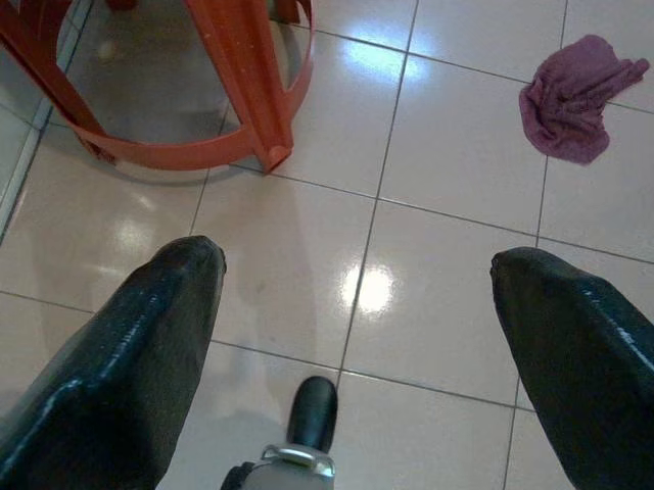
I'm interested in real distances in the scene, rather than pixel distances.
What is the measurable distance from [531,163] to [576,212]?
11.7 cm

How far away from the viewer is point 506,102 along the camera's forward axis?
771mm

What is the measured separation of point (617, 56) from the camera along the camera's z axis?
793mm

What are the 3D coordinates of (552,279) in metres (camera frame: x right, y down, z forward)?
(0.041, 0.007, 0.076)

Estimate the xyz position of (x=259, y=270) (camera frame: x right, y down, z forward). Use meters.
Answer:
(-0.110, 0.050, 0.680)

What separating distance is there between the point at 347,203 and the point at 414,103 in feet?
0.751

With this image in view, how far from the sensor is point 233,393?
64.4 centimetres

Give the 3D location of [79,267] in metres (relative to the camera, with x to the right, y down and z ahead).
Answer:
(-0.396, 0.046, 0.663)

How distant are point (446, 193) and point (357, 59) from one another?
0.980 ft

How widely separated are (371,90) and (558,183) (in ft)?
1.236

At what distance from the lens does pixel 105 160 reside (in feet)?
2.289

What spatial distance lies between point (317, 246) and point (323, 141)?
18.8 centimetres

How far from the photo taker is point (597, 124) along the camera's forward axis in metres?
0.764

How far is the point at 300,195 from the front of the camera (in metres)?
0.708

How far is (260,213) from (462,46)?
0.501m

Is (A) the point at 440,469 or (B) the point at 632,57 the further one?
(B) the point at 632,57

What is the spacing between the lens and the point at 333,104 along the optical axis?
74.6cm

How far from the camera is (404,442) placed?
643 mm

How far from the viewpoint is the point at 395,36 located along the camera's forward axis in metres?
0.785
